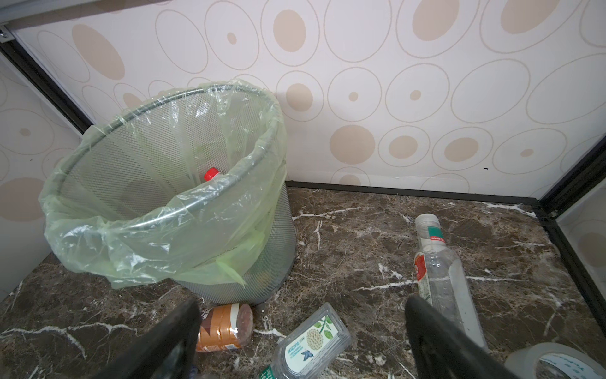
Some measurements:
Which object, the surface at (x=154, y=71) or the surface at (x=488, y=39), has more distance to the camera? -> surface at (x=154, y=71)
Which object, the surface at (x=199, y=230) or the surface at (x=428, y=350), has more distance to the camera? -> surface at (x=199, y=230)
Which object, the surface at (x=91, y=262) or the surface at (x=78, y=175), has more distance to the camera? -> surface at (x=78, y=175)
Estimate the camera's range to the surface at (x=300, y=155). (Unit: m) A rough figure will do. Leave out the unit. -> 0.55
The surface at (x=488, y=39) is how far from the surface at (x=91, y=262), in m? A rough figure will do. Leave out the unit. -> 0.53
